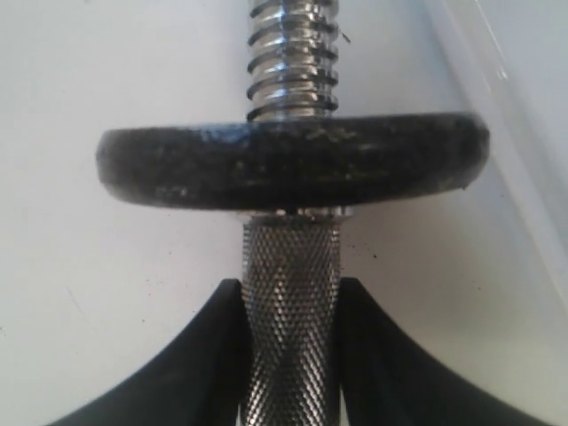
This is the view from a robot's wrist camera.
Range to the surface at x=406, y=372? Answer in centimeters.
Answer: About 7.3 centimeters.
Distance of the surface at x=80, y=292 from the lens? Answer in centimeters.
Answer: About 17.8 centimeters.
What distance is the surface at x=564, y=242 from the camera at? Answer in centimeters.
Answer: About 14.1 centimeters.
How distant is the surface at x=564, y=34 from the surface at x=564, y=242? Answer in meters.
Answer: About 0.069 meters.
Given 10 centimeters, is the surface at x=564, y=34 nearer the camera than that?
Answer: No.
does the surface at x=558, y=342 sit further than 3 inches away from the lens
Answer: Yes.
